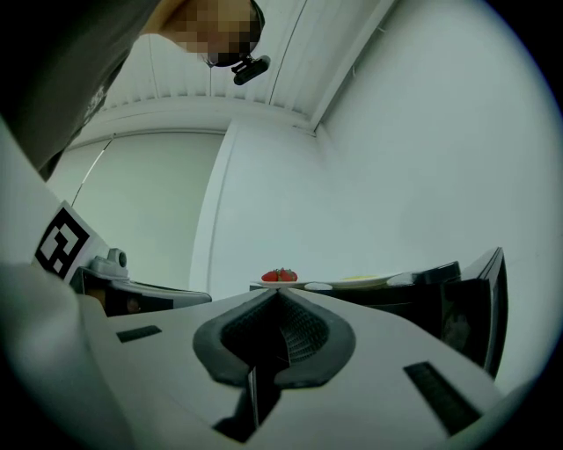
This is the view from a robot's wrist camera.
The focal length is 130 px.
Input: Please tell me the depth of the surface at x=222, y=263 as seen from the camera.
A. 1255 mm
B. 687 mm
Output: B
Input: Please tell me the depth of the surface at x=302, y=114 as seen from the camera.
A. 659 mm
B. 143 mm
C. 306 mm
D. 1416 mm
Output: D
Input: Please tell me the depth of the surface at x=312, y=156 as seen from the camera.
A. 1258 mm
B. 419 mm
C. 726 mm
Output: A
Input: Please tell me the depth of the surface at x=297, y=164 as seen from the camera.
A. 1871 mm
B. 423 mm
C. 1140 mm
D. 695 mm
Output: C
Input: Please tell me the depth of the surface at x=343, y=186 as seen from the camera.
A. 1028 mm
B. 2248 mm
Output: A
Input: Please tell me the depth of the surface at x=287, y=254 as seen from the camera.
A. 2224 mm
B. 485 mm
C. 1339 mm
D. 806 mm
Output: D
